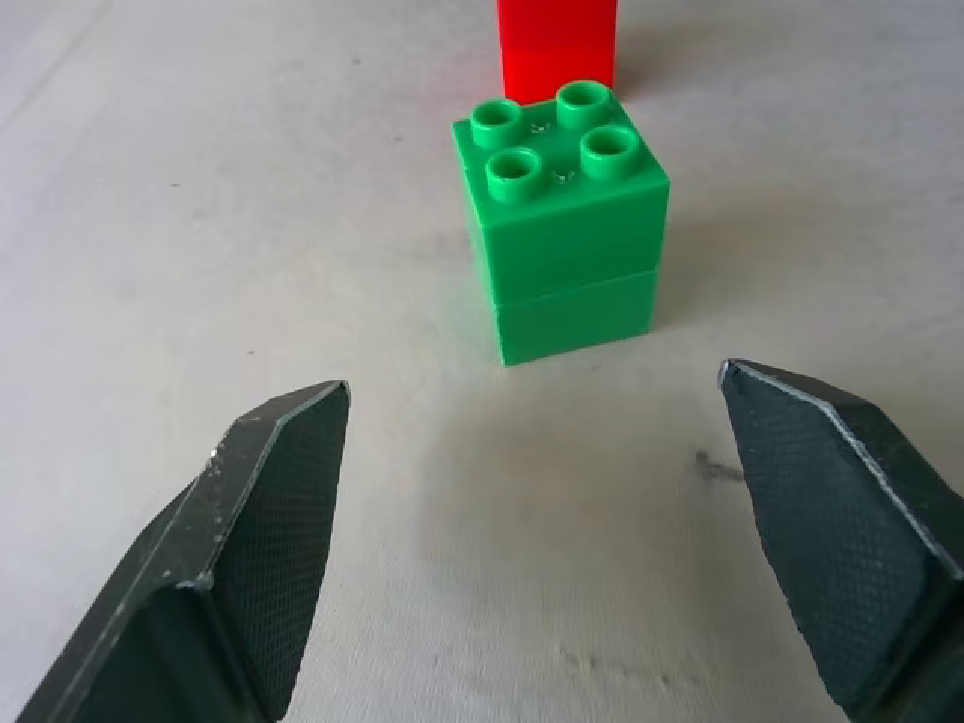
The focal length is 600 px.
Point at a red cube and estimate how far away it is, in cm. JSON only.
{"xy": [556, 47], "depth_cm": 15.7}
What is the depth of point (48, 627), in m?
0.108
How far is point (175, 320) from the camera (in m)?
0.148
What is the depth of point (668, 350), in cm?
12.7
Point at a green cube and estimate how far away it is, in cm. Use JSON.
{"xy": [565, 243], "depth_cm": 10.7}
